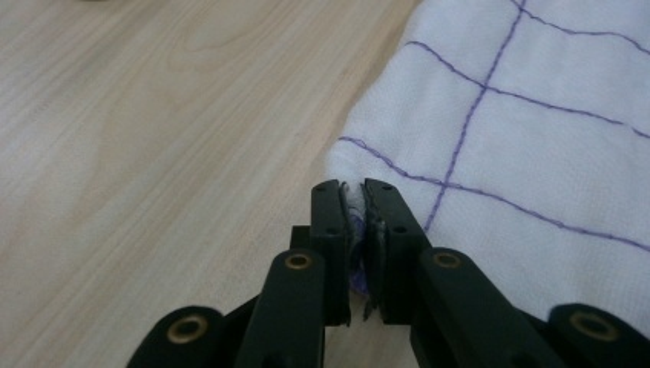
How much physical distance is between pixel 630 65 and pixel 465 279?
0.441 feet

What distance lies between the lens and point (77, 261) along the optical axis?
4.50 inches

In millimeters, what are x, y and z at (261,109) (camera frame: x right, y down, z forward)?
(-27, -31, 139)

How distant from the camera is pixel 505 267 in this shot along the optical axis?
3.73 inches

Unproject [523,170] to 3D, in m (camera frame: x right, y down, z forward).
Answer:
(0.066, -0.004, 0.110)

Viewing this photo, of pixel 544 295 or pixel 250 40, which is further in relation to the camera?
pixel 250 40

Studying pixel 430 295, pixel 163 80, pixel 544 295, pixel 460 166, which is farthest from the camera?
pixel 163 80

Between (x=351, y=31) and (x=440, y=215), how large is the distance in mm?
100

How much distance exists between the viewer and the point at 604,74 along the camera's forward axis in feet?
0.43

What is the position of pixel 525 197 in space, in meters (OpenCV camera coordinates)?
(0.063, 0.004, 0.105)

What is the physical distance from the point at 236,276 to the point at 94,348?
4.8cm

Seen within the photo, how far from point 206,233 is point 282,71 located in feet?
0.25

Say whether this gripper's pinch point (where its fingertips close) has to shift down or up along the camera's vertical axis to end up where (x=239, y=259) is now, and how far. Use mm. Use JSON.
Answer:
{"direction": "down", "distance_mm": 18}

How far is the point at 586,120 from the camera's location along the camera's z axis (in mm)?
119

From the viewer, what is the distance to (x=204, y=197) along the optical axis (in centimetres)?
12.3

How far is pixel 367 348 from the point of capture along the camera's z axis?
10.2cm

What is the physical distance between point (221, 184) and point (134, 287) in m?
0.04

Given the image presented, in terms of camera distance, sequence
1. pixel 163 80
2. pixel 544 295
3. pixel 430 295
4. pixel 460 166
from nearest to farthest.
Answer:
pixel 430 295 → pixel 544 295 → pixel 460 166 → pixel 163 80

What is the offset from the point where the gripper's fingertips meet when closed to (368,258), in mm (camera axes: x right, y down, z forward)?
(2, 12, -27)

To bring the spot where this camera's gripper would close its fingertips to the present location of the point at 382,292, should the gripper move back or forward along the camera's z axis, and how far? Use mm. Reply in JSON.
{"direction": "back", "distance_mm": 37}

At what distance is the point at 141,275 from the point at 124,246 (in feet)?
0.04

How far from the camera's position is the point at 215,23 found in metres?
0.16

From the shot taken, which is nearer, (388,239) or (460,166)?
(388,239)

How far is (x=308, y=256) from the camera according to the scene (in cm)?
7.1

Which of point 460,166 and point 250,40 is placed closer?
point 460,166

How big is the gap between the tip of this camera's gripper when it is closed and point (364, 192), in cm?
1.7

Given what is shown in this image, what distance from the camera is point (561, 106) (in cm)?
12.4
